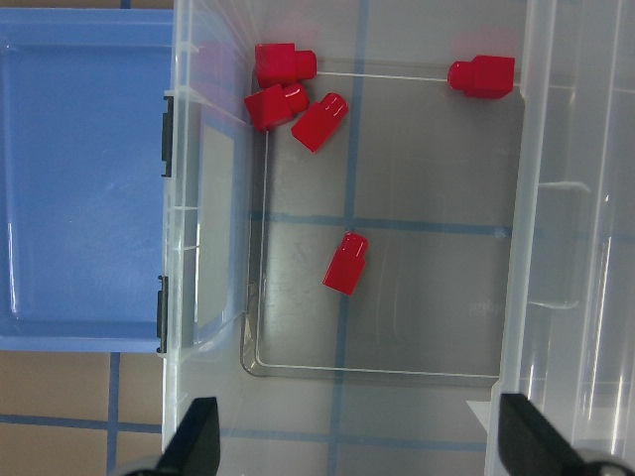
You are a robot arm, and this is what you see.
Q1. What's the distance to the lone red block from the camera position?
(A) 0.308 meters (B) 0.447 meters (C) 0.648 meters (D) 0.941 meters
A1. B

